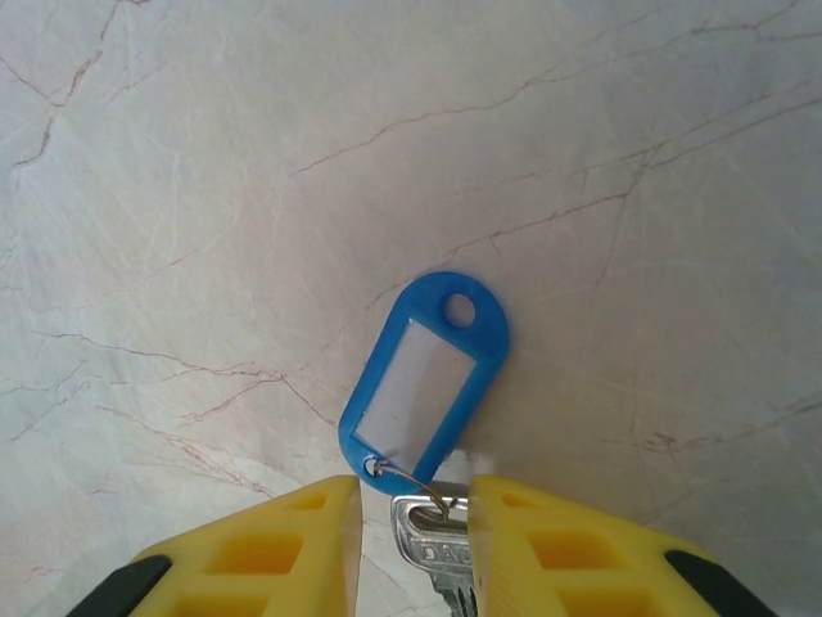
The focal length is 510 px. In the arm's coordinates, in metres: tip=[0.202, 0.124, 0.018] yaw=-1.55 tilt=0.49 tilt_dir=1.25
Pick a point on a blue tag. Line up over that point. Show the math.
Blue tag: pixel (428, 386)
Spot straight below the gripper: (428, 479)
Error right in the picture ≈ -0.001 m
Error up in the picture ≈ 0.020 m
Picture right, in the arm's axes = (cos(yaw), sin(yaw)) = (cos(-1.55), sin(-1.55)) = (0.021, -1.000)
Picture up, in the arm's axes = (-sin(yaw), cos(yaw)) = (1.000, 0.021)
Move = error right × picture right + error up × picture up = -0.001 × (0.021, -1.000) + 0.020 × (1.000, 0.021) = (0.020, 0.001) m
Target = tip + move = (0.202, 0.124) + (0.020, 0.001) = (0.222, 0.125) m
Length of the move = √(0.020² + 0.001²) = 0.02002 m
Already lined up (within 0.02 m)? 0.02002 ≥ 0.02, so no
